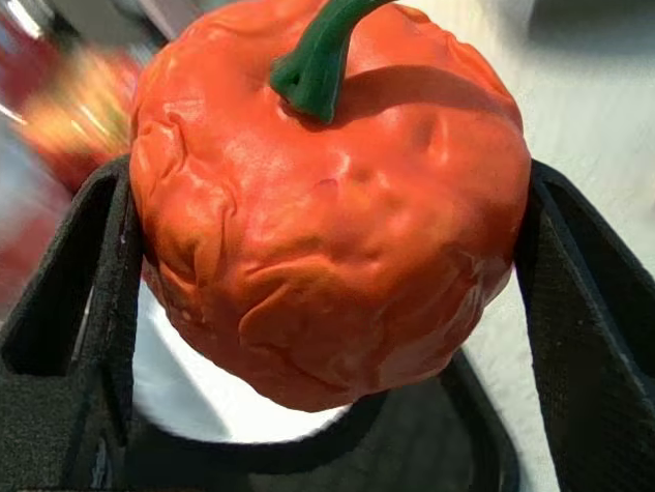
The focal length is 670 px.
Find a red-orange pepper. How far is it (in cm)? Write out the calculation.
Position in the image: (332, 149)
Opposite edges: (144, 233), (525, 146)
Span in the image = sqrt((525 - 144)**2 + (233 - 146)**2) = 391 px
True span ~ 6.0 cm
Depth = focal length * true span / span in the image = 670 * 6.0 / 391 = 10.3 cm
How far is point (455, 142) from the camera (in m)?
0.097
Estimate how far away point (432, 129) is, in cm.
9.9
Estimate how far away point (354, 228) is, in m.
0.089
